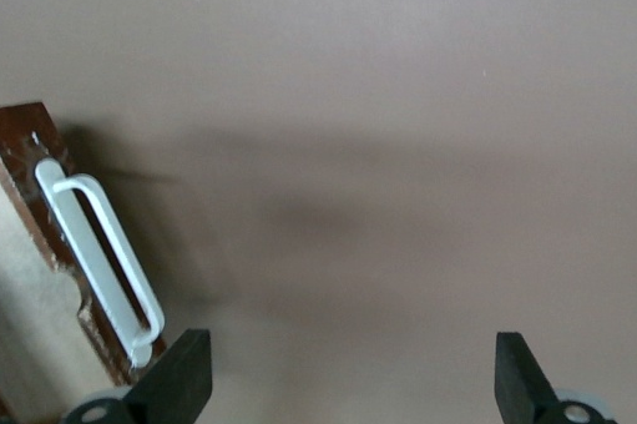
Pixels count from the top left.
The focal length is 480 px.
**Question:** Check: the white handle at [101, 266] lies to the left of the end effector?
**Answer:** yes

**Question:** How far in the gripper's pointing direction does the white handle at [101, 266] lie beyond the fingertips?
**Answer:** about 26.0cm

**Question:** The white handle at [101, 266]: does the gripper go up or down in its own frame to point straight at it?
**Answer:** down

